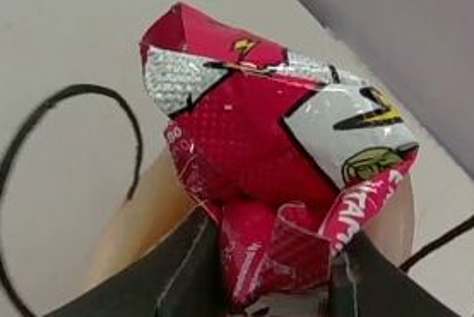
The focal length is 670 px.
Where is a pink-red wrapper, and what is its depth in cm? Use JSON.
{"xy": [288, 146], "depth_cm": 11.5}
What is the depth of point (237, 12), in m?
0.73
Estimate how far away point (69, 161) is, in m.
0.59
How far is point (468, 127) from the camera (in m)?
0.67
